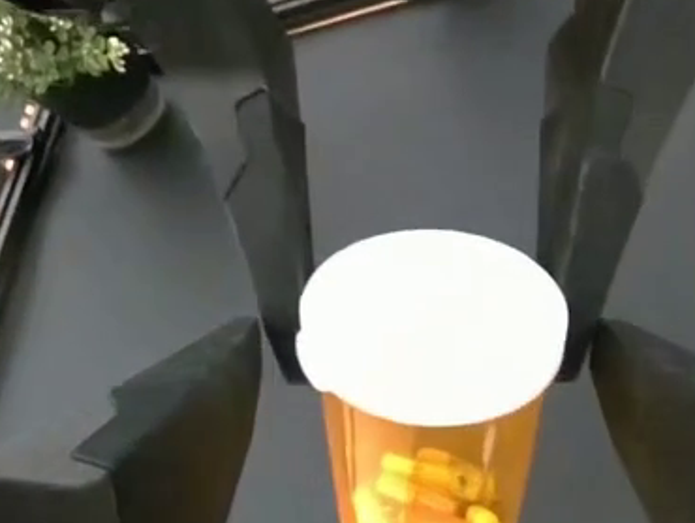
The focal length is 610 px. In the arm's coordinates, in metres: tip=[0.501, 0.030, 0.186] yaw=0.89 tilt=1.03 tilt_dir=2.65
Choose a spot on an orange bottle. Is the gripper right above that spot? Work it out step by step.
Orange bottle: pixel (431, 412)
Going straight down, the gripper lands at: (424, 354)
Gap right in the picture ≈ 0.003 m
Gap up in the picture ≈ -0.017 m
Picture right, in the arm's axes = (cos(yaw), sin(yaw)) = (cos(0.89), sin(0.89)) = (0.629, 0.777)
Picture up, in the arm's axes = (-sin(yaw), cos(yaw)) = (-0.777, 0.629)
Move = gap right * picture right + gap up * picture up = 0.003 * (0.629, 0.777) + (-0.017) * (-0.777, 0.629) = (0.015, -0.008) m
New position = tip + move = (0.501, 0.030) + (0.015, -0.008) = (0.516, 0.022) m
Distance to move = sqrt(0.015^2 + (-0.008)^2) = 0.017 m
Lined up (within 0.02 m)? 0.017 < 0.02, so yes
